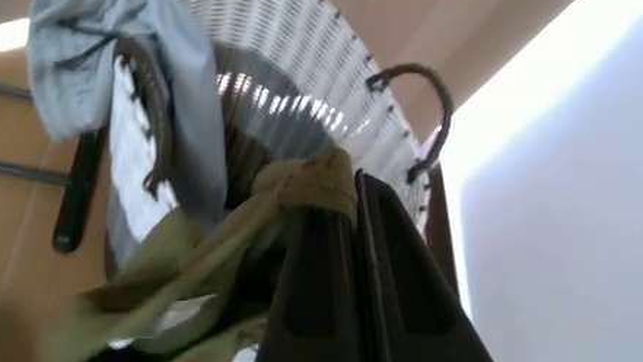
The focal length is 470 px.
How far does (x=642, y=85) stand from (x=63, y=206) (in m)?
0.914

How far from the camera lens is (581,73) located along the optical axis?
0.831 metres

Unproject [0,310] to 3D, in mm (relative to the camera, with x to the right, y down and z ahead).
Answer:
(-472, 190, 671)

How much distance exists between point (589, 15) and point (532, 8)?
9.4 cm

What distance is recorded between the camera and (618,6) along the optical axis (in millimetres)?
785

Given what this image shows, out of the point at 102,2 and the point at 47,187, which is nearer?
the point at 102,2

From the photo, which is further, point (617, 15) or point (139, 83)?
point (617, 15)

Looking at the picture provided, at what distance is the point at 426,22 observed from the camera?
0.931 m

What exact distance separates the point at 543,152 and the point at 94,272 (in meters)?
0.803

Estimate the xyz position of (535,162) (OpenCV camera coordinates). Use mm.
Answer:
(394, -32, 882)

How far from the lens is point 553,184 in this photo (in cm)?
83.8

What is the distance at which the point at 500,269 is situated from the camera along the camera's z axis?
0.909m

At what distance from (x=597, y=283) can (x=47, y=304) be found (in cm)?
85.3

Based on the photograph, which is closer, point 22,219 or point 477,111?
point 22,219

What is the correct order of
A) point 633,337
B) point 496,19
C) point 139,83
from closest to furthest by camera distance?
point 139,83 → point 633,337 → point 496,19

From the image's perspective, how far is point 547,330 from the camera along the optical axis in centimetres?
80.1

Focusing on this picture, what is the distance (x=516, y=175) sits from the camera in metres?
0.913

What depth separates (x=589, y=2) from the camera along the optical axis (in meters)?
0.814

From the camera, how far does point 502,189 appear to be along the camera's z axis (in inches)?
36.99

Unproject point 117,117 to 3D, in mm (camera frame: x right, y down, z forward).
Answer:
(-181, -56, 419)

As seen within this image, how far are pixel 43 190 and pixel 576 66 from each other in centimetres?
93.0

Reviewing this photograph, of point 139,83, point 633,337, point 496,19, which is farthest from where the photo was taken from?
point 496,19

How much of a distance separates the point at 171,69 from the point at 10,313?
20.11 inches
